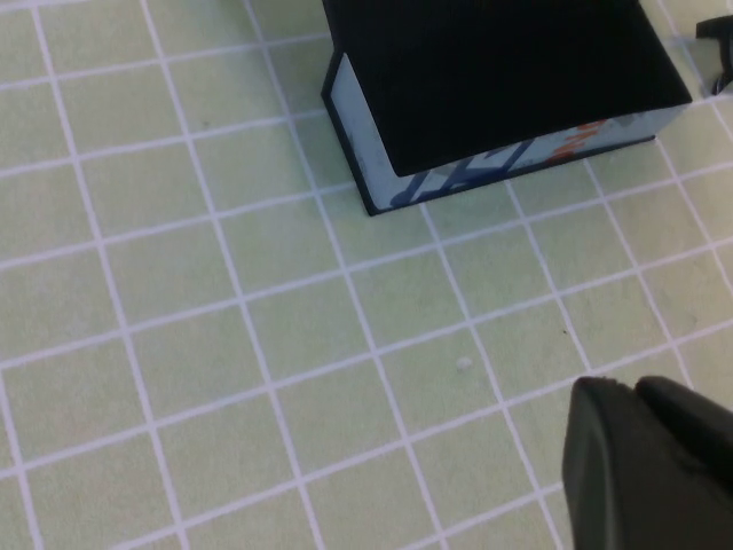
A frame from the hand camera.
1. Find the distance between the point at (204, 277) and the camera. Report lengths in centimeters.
around 30.0 cm
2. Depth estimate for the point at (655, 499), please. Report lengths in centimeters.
around 7.3 cm
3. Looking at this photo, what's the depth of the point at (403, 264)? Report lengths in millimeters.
around 323 mm
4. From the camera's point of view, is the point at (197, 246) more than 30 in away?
nope
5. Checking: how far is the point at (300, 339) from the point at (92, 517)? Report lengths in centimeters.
around 10.5 cm
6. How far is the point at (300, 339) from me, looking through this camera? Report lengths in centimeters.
around 30.0 cm
